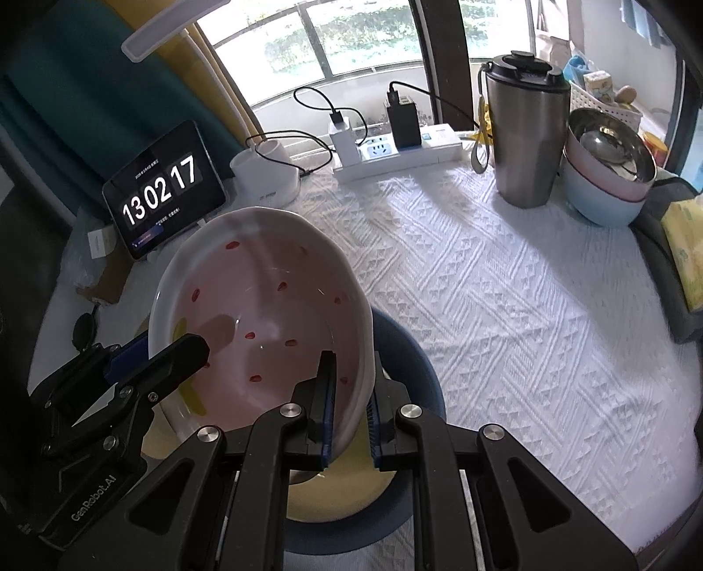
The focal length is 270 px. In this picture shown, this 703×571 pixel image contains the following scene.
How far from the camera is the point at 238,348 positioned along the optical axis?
0.150 metres

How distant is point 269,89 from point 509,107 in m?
1.954

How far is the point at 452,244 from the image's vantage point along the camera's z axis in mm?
259

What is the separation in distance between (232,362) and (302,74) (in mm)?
1960

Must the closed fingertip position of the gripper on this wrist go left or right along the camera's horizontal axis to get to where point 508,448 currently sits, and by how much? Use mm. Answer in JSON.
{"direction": "right", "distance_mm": 44}

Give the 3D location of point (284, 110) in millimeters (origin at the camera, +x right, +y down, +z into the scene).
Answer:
(-447, -1244, 1583)

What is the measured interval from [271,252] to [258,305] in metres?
0.037

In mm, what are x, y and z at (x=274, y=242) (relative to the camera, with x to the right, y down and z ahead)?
(-35, -21, 127)

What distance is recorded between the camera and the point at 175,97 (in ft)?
0.898

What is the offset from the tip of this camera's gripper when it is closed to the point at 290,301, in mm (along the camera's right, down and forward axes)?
(-33, -28, 19)

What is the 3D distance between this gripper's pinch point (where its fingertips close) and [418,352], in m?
0.036

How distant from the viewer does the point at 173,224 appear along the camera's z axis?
39.9cm

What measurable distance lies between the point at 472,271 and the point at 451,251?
0.101ft

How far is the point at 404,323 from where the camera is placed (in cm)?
23.2

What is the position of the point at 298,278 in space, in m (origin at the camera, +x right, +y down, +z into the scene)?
(-0.025, -0.005, 0.139)

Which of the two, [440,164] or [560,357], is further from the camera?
[440,164]

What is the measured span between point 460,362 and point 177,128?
514 millimetres

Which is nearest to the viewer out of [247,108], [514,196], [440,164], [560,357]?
[560,357]

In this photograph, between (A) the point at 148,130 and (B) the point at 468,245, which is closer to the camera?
(B) the point at 468,245

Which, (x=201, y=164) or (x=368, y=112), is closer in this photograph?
(x=201, y=164)

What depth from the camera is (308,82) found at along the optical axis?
1.460 metres

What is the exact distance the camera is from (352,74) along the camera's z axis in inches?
55.46

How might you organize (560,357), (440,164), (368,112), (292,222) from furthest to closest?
(368,112), (440,164), (560,357), (292,222)

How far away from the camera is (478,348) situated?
7.86 inches

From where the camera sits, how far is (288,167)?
1.222 feet

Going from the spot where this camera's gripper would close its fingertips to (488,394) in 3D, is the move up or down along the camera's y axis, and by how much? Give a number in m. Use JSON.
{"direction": "down", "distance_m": 0.047}

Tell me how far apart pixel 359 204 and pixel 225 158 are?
0.269 metres
